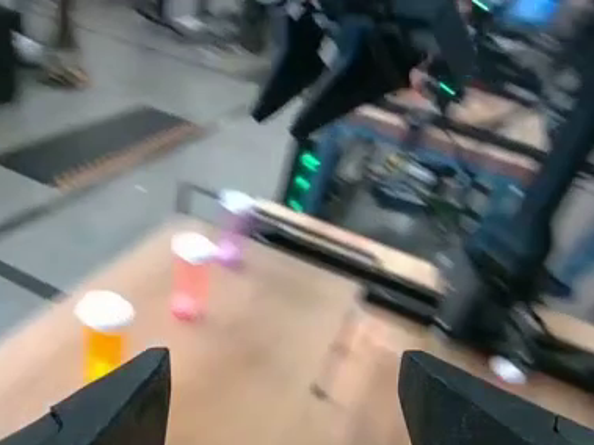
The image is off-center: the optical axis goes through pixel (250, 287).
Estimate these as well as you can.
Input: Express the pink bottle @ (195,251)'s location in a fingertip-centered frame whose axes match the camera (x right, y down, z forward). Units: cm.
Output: -4.9, -4.4, 25.6
